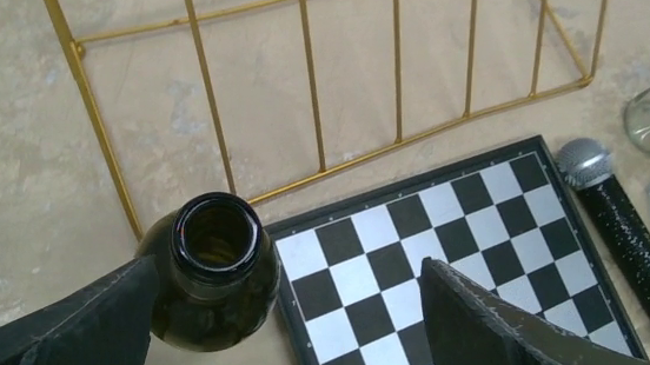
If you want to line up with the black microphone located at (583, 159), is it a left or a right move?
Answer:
Right!
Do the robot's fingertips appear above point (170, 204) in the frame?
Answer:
No.
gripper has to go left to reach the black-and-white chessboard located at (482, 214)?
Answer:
No
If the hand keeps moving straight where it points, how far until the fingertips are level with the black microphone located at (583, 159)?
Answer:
Still 26.9 centimeters.
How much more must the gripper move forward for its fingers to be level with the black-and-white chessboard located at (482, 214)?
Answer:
About 21.8 centimeters, forward only.
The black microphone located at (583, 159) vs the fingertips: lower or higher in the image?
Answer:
The black microphone located at (583, 159) is higher in the image.
